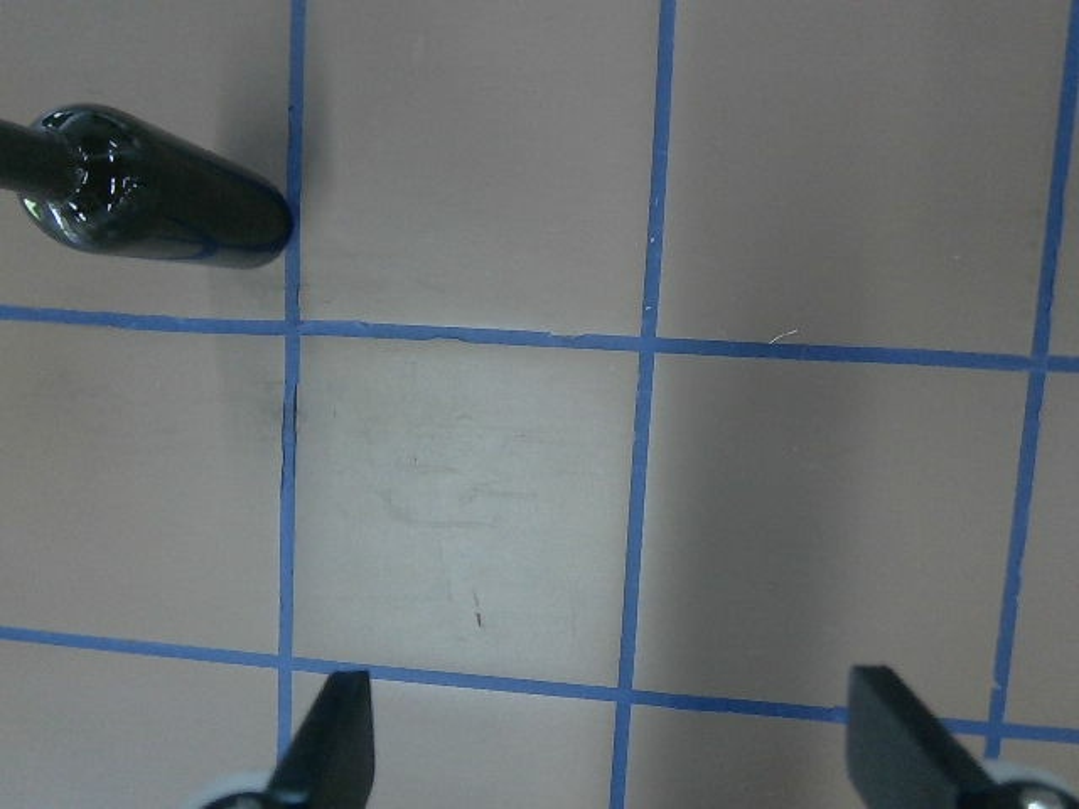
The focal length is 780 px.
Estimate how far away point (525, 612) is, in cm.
53.2
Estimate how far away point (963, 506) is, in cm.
49.4
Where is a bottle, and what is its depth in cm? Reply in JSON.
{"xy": [113, 186], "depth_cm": 36.0}
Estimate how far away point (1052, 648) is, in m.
0.496
